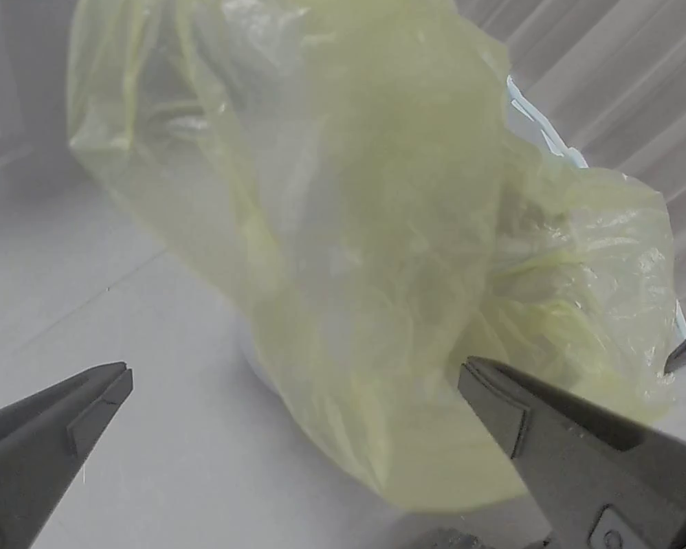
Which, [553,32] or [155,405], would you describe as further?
[553,32]

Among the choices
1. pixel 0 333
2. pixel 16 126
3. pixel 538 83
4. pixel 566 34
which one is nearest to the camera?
pixel 0 333

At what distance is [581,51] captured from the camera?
914 mm

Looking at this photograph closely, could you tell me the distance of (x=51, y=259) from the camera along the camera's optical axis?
26.4cm

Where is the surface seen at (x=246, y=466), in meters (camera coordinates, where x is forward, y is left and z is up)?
(0.307, 0.081, -0.179)

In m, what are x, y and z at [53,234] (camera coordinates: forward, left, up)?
(0.270, 0.273, 0.025)

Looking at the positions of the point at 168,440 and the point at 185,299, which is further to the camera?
the point at 185,299

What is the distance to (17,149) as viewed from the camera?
26.4 centimetres

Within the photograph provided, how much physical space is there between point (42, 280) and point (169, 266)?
0.404ft

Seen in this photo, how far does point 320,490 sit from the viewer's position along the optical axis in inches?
13.16

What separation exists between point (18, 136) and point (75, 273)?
0.180m

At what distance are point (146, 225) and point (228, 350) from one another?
0.152 metres

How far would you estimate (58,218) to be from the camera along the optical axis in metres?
0.276

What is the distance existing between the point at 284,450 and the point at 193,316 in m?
0.155

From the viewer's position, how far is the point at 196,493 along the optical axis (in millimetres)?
276

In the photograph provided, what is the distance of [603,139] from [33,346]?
5.053 ft

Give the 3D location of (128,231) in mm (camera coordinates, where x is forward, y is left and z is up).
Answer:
(314, 213, 36)

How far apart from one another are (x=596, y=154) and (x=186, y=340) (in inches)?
55.61

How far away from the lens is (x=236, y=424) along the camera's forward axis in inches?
12.41

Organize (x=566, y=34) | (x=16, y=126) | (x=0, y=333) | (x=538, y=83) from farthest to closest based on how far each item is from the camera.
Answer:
(x=538, y=83) > (x=566, y=34) > (x=16, y=126) > (x=0, y=333)

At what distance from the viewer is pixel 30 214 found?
260 mm

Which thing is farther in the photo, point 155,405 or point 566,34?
point 566,34

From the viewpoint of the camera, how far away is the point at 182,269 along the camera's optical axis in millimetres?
334
